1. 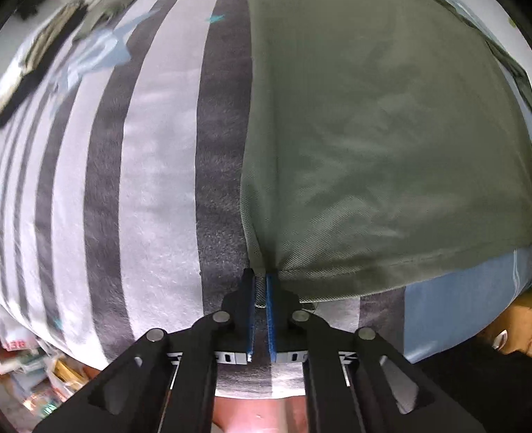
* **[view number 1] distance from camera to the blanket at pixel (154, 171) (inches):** 4.7
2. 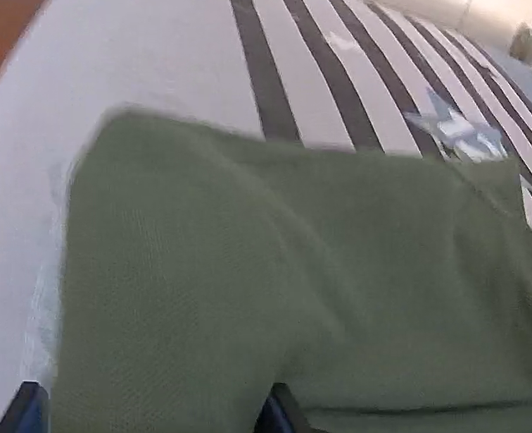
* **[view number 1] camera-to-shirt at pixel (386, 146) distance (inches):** 4.8
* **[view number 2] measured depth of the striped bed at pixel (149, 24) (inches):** 19.9
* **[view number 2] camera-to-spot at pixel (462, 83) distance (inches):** 25.6
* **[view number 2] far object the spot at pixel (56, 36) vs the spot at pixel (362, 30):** spot at pixel (362, 30)
